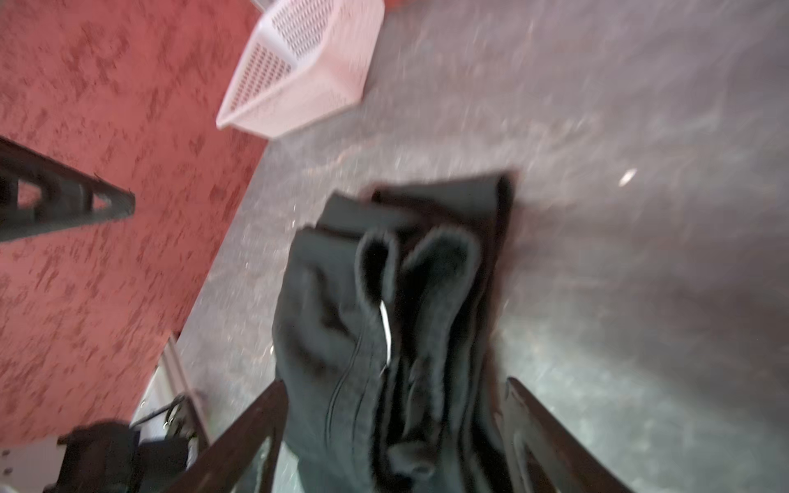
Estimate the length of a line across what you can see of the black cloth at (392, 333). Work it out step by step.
Real size ≈ 19.3 cm
Edge pixels: (273, 334), (487, 333)
Apparent size = √((487 − 273)² + (334 − 333)²) = 214 px
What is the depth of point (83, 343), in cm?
52.8
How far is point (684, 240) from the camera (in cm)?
16.8
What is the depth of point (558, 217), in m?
0.215
